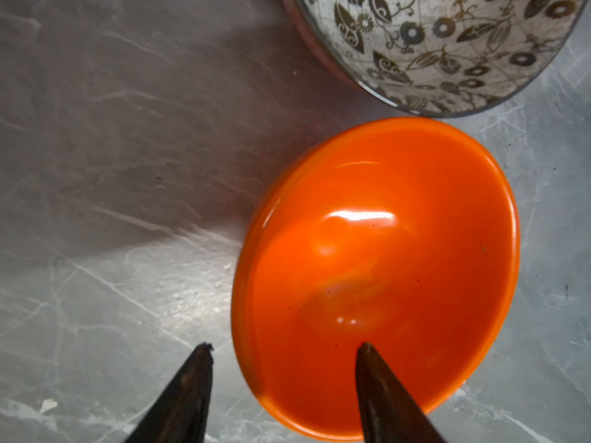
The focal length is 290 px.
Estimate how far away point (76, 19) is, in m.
0.109
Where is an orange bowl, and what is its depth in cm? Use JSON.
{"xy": [380, 252], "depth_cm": 13.5}
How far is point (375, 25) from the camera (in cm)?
12.8
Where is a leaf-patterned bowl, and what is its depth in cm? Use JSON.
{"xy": [438, 21], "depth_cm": 13.0}
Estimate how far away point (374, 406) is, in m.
0.076
